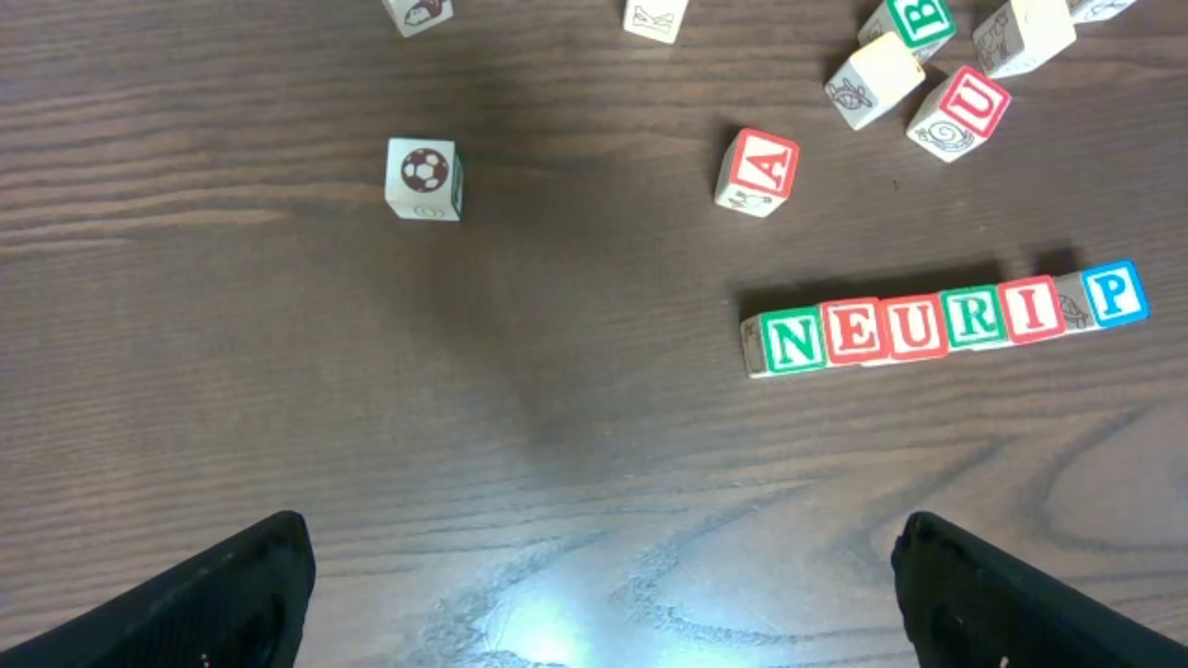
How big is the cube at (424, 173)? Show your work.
Real span ~ 3.6 cm
Edges: (422, 217), (426, 139)
Span in the image = sqrt((426 - 422)**2 + (217 - 139)**2) = 78 px
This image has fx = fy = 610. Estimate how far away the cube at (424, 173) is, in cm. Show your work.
Distance from the camera = focal length * real span / span in the image = 610 * 3.6 / 78 = 28.2 cm
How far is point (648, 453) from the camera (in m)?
0.297
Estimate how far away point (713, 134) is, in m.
0.319
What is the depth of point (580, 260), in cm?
30.6
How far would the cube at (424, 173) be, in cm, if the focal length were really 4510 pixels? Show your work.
Distance from the camera = focal length * real span / span in the image = 4510 * 3.6 / 78 = 208.2 cm
